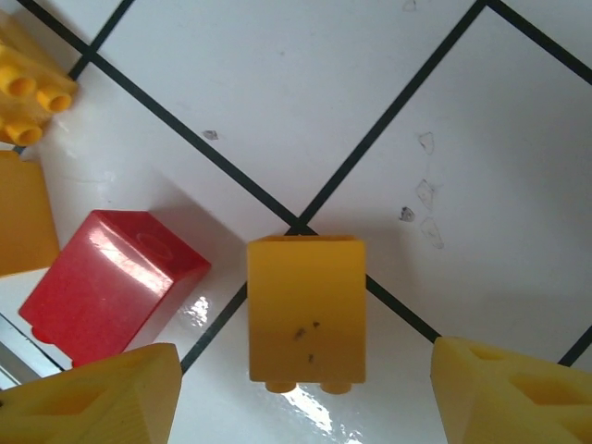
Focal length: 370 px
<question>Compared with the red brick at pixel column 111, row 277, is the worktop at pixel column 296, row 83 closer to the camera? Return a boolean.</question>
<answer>false</answer>
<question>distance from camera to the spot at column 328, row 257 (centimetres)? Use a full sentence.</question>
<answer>The spot at column 328, row 257 lies at roughly 9.9 centimetres from the camera.</answer>
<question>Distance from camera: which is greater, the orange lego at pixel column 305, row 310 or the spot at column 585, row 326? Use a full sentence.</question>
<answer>Between the orange lego at pixel column 305, row 310 and the spot at column 585, row 326, the one lying at greater depth is the spot at column 585, row 326.</answer>
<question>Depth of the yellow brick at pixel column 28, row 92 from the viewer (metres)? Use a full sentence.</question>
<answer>The yellow brick at pixel column 28, row 92 is at a depth of 0.116 metres.</answer>
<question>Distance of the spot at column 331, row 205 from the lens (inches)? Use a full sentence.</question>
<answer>The distance from the camera to the spot at column 331, row 205 is 5.0 inches.</answer>
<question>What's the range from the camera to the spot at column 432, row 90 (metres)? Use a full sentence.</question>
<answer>Looking through the camera, the spot at column 432, row 90 is about 0.124 metres away.</answer>
